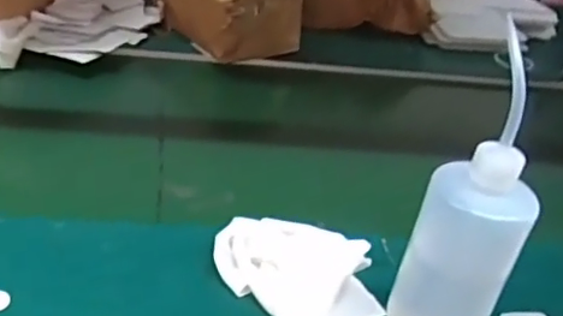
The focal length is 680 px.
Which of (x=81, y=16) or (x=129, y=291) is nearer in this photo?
(x=129, y=291)

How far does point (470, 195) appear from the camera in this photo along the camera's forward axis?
0.486 meters

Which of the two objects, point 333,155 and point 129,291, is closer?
point 129,291

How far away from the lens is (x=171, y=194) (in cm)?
68.0

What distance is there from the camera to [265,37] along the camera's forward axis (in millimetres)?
960

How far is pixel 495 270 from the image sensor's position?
0.507 metres

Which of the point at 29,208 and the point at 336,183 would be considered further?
the point at 29,208

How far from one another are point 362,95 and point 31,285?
71.9 centimetres

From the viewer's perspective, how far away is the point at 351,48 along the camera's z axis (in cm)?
115.6

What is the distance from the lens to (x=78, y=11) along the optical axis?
993 mm

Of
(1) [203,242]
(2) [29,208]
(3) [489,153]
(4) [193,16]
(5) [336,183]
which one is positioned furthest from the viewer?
(2) [29,208]

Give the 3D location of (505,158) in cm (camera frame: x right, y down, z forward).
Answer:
(15.3, 0.0, 48.0)

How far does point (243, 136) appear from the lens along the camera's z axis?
3.152ft

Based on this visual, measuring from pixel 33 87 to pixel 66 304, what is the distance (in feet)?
1.486

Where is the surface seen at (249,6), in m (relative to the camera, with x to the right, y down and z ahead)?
(-0.043, -0.203, 0.915)

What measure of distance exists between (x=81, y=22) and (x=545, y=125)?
79.4cm

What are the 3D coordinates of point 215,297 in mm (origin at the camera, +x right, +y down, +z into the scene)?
(-54, 114, 550)

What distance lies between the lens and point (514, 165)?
483 millimetres

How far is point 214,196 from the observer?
712 mm

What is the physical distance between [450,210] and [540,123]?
80.2 centimetres

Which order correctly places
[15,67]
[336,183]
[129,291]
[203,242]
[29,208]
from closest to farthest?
1. [129,291]
2. [203,242]
3. [336,183]
4. [15,67]
5. [29,208]

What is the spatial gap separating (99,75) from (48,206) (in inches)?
11.28

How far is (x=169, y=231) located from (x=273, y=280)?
4.55 inches
